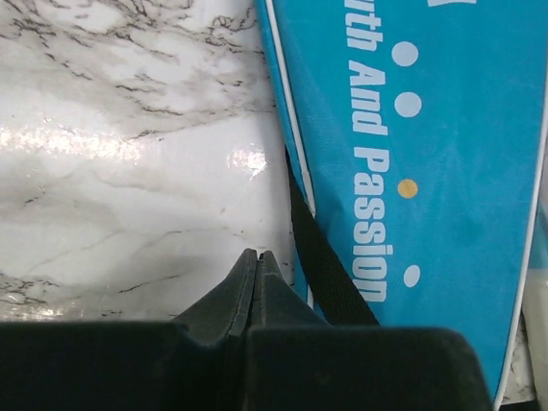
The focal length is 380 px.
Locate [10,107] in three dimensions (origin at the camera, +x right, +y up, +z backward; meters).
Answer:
(-0.105, 0.039, -0.149)

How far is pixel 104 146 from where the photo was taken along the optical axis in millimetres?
161

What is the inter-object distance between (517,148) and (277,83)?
0.118 m

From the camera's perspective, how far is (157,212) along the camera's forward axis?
0.551 feet

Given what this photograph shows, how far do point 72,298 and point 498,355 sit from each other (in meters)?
0.196

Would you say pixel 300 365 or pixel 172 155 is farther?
pixel 172 155

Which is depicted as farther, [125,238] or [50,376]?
[125,238]

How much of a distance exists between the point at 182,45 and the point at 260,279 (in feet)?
0.391

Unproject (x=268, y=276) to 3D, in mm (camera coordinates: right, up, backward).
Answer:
(-2, -21, -113)

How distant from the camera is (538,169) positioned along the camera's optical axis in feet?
0.588

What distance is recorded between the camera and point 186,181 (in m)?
0.172

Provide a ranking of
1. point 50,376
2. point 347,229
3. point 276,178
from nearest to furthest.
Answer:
point 50,376, point 347,229, point 276,178

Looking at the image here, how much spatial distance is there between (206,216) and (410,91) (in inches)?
4.31

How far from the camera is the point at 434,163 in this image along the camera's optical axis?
0.170m

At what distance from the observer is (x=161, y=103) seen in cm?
16.9

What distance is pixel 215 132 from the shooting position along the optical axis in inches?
6.97

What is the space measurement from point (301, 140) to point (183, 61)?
65 millimetres

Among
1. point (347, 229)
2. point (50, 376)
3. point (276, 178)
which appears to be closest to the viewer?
point (50, 376)

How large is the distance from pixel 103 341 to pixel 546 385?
0.305 m

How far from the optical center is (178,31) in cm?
17.2

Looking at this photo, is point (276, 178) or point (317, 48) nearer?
point (317, 48)

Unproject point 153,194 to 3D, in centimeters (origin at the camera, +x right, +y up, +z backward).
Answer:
(-5.4, 0.5, -16.7)

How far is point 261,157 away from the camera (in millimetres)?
185
